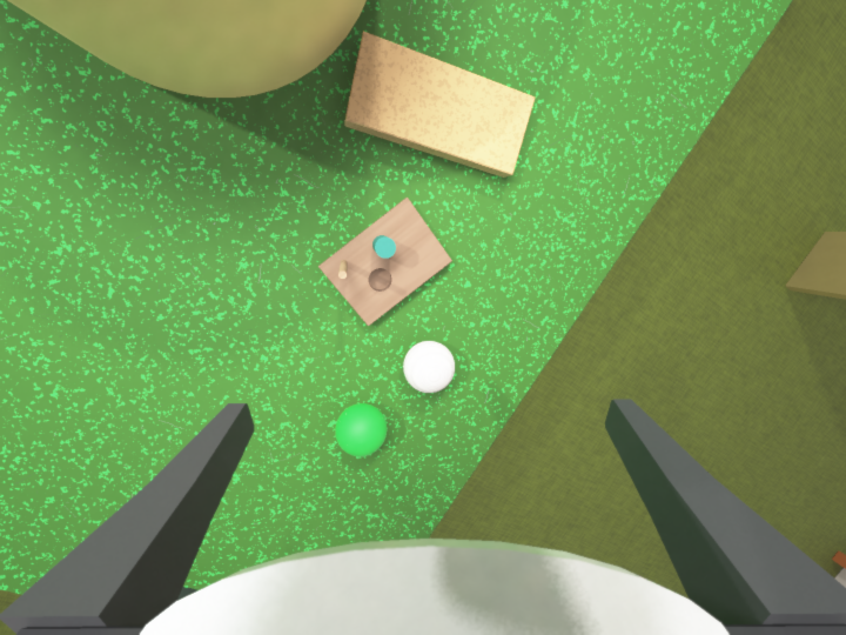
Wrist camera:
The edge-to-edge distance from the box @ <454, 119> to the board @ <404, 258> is 34 millimetres.
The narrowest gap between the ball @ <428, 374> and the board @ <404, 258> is 34 millimetres.
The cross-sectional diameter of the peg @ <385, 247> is 14 millimetres.
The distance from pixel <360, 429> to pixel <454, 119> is 226 millimetres.
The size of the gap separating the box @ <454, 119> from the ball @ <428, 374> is 132 millimetres.
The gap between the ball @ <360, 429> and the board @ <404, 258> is 62 millimetres.
